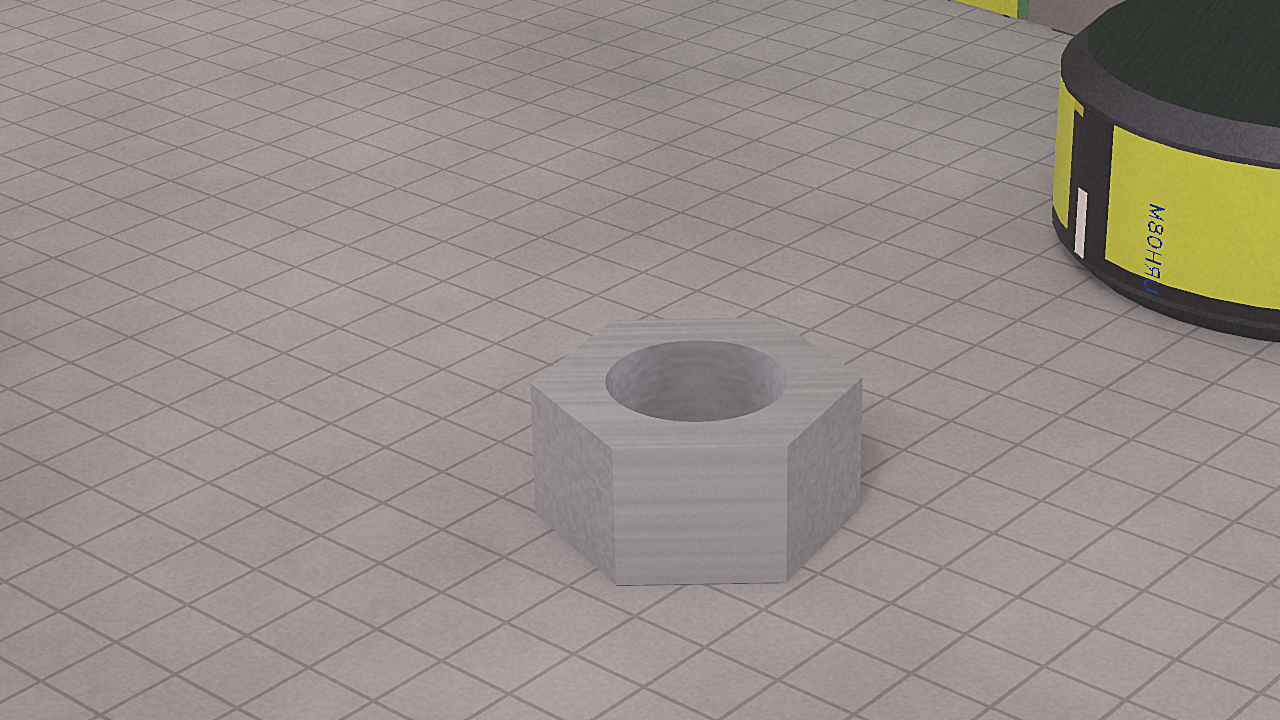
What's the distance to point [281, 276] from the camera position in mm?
Roughly 427 mm

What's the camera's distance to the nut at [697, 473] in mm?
Roughly 329 mm

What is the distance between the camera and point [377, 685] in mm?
Roughly 316 mm

